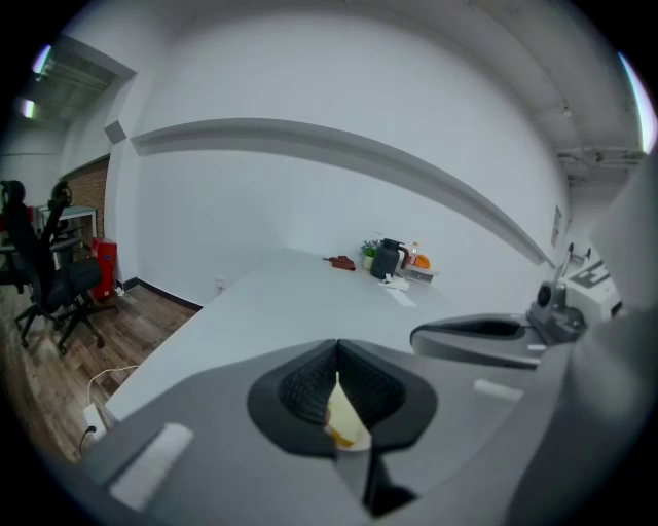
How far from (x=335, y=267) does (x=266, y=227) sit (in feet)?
1.63

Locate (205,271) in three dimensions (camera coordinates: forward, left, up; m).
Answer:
(0.964, 0.927, -0.066)

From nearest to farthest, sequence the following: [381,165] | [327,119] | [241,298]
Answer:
[241,298], [327,119], [381,165]

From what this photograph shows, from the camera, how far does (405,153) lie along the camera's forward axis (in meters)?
0.69

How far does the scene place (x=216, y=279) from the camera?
3.235 feet

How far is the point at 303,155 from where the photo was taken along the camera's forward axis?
793 millimetres

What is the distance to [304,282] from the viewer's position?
543 mm

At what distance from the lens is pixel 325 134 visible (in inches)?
27.84

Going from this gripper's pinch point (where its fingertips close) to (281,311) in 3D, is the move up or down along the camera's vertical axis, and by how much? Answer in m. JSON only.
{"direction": "down", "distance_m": 0.063}

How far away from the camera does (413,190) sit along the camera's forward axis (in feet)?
2.87

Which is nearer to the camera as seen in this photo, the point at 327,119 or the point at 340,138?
the point at 327,119

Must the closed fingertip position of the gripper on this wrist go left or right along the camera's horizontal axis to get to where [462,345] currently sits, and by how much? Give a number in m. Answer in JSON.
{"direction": "right", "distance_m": 0.074}

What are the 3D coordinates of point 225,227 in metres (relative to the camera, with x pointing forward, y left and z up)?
(0.886, 0.683, 0.230)

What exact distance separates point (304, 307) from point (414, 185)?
98.6 cm

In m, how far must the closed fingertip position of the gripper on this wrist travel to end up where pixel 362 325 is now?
0.30

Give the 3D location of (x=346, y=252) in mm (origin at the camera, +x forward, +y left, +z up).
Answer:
(969, -103, 67)

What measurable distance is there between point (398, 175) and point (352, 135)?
0.38m

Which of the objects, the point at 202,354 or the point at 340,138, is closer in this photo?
the point at 202,354

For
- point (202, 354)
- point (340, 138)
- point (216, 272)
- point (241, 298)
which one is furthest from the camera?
point (216, 272)

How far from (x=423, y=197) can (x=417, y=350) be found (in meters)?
1.07

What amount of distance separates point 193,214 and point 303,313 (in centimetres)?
110.2

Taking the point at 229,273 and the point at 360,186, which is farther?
the point at 229,273

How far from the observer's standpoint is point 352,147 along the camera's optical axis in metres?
0.79

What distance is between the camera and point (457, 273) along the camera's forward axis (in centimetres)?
105.9

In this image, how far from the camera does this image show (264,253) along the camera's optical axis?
94.7cm

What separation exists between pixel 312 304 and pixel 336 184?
0.73 m

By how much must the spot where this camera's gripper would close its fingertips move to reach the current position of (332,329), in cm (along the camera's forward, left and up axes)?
(22.9, 0.3, -9.9)
